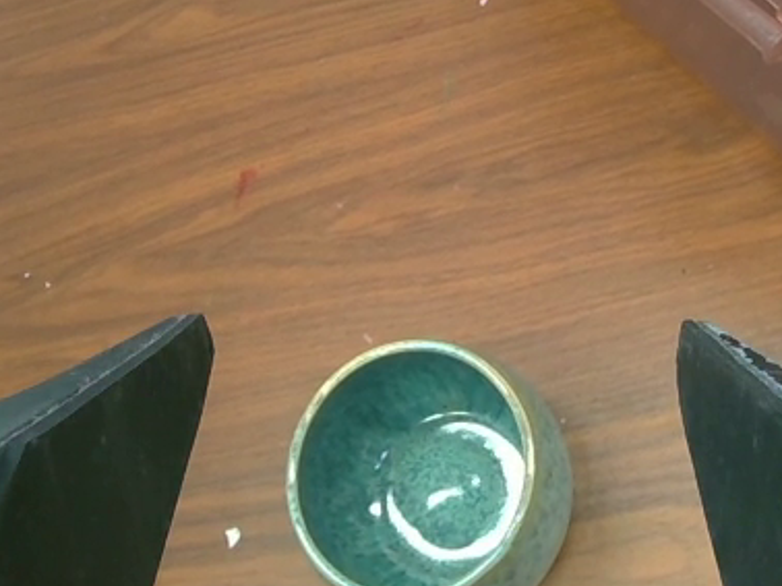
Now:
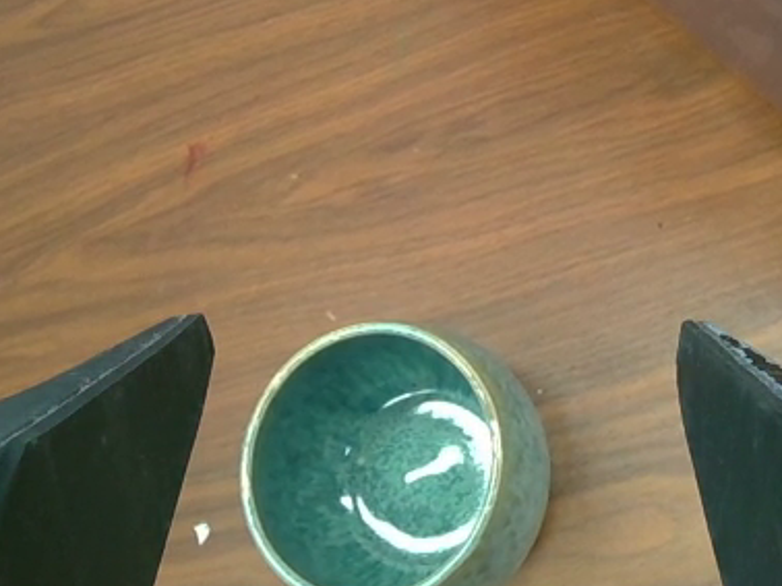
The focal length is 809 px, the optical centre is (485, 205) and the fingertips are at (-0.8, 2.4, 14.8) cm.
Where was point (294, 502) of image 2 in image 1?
[328, 509]
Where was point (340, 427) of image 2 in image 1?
[373, 442]
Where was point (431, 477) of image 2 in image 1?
[456, 496]
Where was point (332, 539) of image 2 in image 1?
[360, 548]
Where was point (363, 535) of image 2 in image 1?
[389, 546]
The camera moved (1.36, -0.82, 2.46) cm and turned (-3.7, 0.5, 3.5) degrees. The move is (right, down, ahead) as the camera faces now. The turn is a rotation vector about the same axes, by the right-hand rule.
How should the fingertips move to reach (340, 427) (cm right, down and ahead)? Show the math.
Match in image 1: (373, 442)
Lens distortion: small
Without the rotation = (373, 442) rotated by (3.7, -0.5, -3.5) degrees = (381, 393)
Disparity in x = 381 - 340 = 41 px
Pixels from centre = 381 - 485 = -104 px
Depth = (focal length · move right - pixels from centre · move ahead) / disparity = (809 · 1.36 - (-104) · 2.46) / 41 = (1100.24 - (-255.84)) / 41 = 1356.08 / 41 = 33.1 cm
Right of the camera = (x - centre x) · depth / focal length = (340 - 485) · 33.1 / 809 = -5.9 cm
Down from the camera = (y - centre y) · depth / focal length = (427 - 205) · 33.1 / 809 = 9.1 cm
Offset = (right, down, depth) - fingertips = (-5.9, 9.1, 33.1) - (-0.8, 2.4, 14.8) = (-5.1, 6.7, 18.3) cm
Would closing now pinch that exact spot? no
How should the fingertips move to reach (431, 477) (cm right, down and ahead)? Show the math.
Match in image 1: (456, 496)
Lens distortion: small
Without the rotation = (456, 496) rotated by (3.7, -0.5, -3.5) degrees = (465, 440)
Disparity in y = 440 - 477 = -37 px
Pixels from centre = 440 - 205 = 235 px
Depth = (focal length · move down - pixels from centre · move ahead) / disparity = (809 · (-0.82) - 235 · 2.46) / (-37) = (-663.38 - 578.1) / (-37) = -1241.48 / (-37) = 33.6 cm
Right of the camera = (x - centre x) · depth / focal length = (431 - 485) · 33.6 / 809 = -2.2 cm
Down from the camera = (y - centre y) · depth / focal length = (477 - 205) · 33.6 / 809 = 11.3 cm
Offset = (right, down, depth) - fingertips = (-2.2, 11.3, 33.6) - (-0.8, 2.4, 14.8) = (-1.4, 8.9, 18.8) cm
Would closing now pinch that exact spot? no
